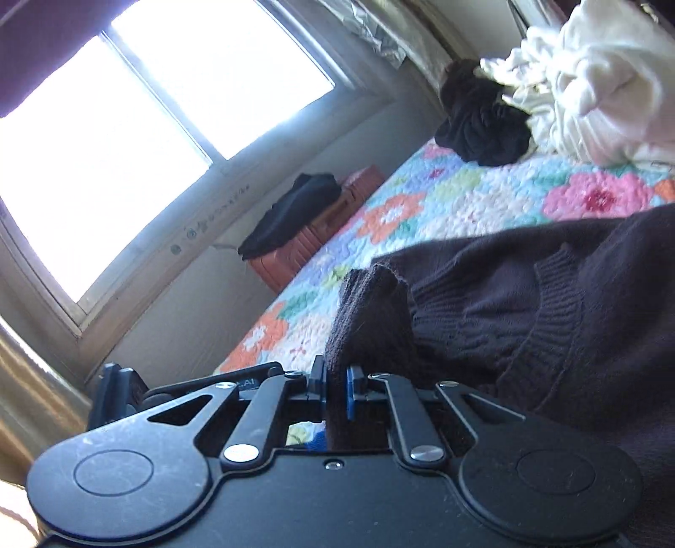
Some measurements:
Measured from the camera, the closer of the spot at (93, 271) and the spot at (570, 338) is the spot at (570, 338).
Relative to the camera, the spot at (463, 403) sits at a depth of 2.9 inches.
In the comparison between the spot at (249, 491) and the spot at (253, 78), the closer to the camera is the spot at (249, 491).
As the crow flies, the spot at (253, 78) to the spot at (403, 100) is 27.3 inches.
Looking at the spot at (90, 294) and the spot at (403, 100), what sits nearer the lens is the spot at (90, 294).
The direct distance between the spot at (249, 491) and the spot at (93, 271) works out to 42.5 inches.
The distance from the spot at (463, 403) to the spot at (570, 338) is 5.8 inches.
